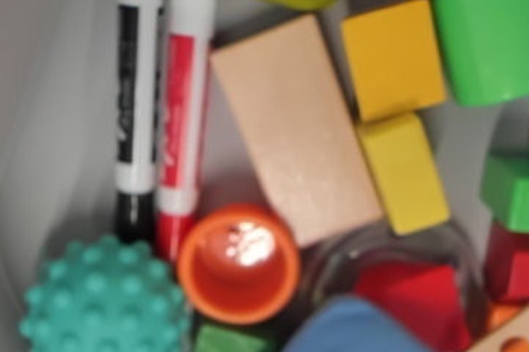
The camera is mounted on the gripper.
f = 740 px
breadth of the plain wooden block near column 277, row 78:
44 mm
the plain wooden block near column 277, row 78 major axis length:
89 mm
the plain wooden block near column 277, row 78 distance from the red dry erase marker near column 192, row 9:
43 mm
